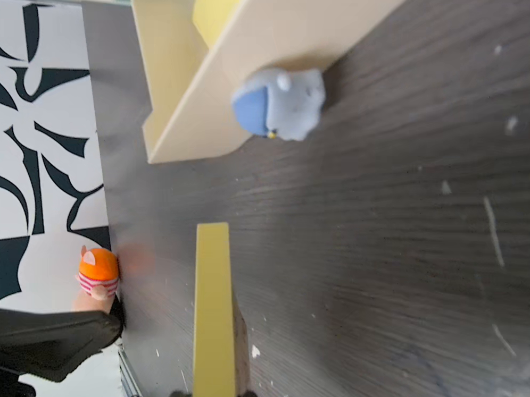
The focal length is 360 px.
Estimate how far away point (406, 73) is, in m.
0.111
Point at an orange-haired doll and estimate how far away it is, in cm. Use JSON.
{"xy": [98, 263], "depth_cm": 66.5}
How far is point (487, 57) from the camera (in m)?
0.090
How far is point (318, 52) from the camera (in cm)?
12.8
